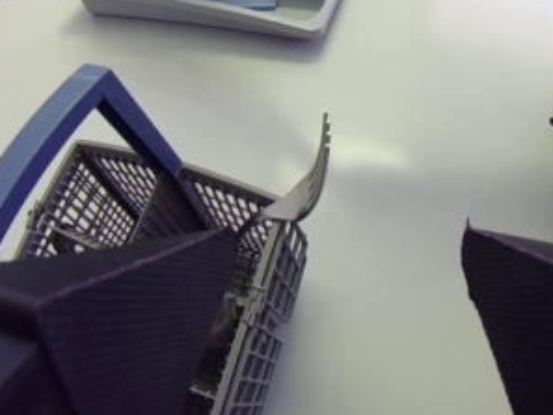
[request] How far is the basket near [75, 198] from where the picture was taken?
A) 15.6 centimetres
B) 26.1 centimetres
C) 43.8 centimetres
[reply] B
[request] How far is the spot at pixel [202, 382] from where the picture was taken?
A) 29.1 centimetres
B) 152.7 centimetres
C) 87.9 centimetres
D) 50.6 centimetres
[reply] A
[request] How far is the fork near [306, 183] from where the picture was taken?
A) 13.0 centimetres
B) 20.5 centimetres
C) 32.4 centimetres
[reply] B
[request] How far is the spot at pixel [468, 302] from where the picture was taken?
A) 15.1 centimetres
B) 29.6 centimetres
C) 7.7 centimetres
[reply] B
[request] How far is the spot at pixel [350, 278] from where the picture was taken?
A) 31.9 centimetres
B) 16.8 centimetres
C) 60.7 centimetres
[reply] A
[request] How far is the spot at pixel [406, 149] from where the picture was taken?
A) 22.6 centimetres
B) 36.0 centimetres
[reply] B
